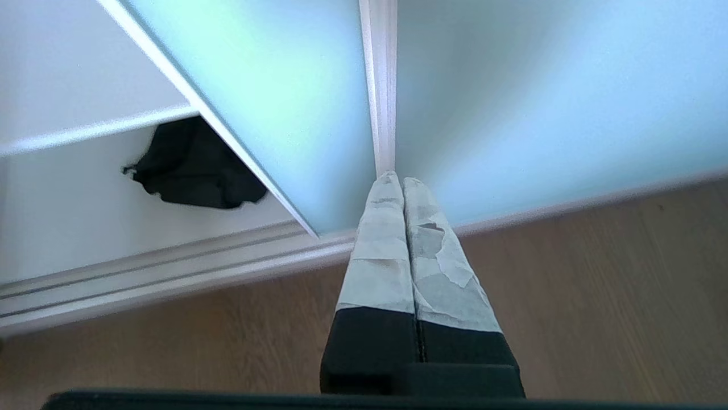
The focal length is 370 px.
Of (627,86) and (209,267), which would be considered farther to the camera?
(209,267)

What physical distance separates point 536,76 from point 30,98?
569 mm

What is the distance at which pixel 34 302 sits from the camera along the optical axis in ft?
2.748

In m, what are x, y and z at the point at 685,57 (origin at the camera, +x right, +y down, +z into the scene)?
(0.301, -0.141, 0.344)

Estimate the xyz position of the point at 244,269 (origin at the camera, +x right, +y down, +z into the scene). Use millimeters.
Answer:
(-271, 138, 815)

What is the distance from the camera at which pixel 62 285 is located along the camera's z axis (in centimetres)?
84.3

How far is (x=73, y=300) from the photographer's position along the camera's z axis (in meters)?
0.832

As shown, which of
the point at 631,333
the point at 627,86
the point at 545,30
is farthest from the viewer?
the point at 631,333

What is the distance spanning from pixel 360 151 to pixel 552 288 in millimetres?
624

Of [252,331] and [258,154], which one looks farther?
[252,331]

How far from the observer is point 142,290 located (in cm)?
82.3

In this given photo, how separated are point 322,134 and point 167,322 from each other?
2.392 ft

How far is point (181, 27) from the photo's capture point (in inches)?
9.39

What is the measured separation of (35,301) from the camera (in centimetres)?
83.8

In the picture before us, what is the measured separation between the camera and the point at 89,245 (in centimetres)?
86.9

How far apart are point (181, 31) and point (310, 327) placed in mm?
706

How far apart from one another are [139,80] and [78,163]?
2.303 ft

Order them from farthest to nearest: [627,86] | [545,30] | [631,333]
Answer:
[631,333] > [627,86] > [545,30]

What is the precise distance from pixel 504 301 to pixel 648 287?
31.6cm

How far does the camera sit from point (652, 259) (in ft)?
2.694

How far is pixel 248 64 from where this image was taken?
0.908 ft

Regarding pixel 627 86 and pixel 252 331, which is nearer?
pixel 627 86

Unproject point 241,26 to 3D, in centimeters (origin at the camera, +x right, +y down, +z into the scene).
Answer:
(-8.4, -12.1, 24.6)
